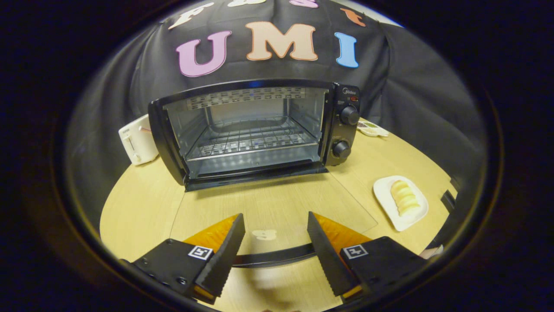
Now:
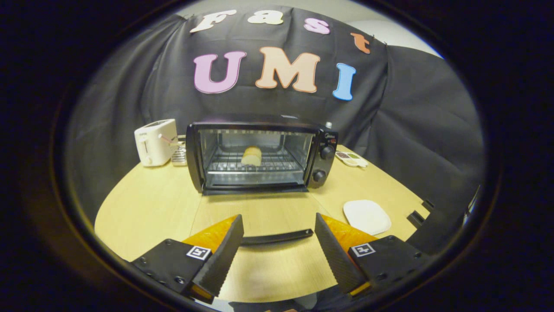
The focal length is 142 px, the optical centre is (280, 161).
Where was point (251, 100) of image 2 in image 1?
[245, 75]
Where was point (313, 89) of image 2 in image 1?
[314, 57]
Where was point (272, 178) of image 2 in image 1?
[278, 157]
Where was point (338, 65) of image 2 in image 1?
[336, 34]
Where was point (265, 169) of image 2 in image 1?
[266, 146]
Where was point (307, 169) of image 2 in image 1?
[323, 140]
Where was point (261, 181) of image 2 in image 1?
[264, 162]
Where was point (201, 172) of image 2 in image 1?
[179, 160]
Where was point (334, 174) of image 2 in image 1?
[355, 146]
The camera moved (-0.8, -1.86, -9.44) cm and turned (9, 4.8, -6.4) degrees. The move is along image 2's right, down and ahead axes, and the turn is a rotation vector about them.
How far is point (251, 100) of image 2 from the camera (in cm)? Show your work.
Match in image 1: (245, 75)
Lens distortion: too large to triangulate
Estimated depth ~ 66.3 cm
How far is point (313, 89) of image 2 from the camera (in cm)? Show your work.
Match in image 1: (314, 57)
Lens distortion: too large to triangulate
Estimated depth ~ 69.0 cm
